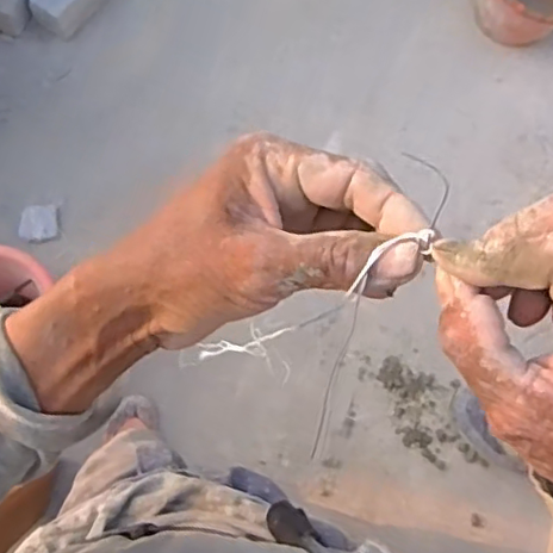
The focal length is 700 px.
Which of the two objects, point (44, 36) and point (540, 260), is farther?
point (44, 36)

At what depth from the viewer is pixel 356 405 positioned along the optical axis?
1492 millimetres

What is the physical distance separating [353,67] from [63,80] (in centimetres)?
71.0

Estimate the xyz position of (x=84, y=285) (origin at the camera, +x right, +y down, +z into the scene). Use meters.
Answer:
(-0.080, 0.004, 0.289)

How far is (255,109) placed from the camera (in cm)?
165.3

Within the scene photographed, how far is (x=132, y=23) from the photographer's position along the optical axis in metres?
1.64

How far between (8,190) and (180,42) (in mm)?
539

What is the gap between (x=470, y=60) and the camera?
1.75 metres

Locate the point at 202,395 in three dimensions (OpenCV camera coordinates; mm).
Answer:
(-161, 251, 1518)

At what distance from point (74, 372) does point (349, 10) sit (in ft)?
5.47

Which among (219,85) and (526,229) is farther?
(219,85)

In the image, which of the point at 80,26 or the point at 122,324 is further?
the point at 80,26

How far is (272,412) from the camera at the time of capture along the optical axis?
150.0cm

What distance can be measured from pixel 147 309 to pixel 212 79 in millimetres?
1449

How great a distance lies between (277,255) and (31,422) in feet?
0.44

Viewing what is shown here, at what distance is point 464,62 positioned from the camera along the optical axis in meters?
1.75

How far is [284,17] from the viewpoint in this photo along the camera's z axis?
1.73 metres

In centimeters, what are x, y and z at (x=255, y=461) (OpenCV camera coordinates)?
(-4.5, 37.7, 147.5)

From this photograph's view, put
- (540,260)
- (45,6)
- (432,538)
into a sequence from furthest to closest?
(45,6)
(432,538)
(540,260)

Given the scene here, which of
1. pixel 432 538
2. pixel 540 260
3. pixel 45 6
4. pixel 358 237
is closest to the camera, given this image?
pixel 540 260

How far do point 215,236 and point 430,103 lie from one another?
155.5cm

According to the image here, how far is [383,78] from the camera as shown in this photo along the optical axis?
1736mm

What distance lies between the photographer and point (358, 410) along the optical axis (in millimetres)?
1491
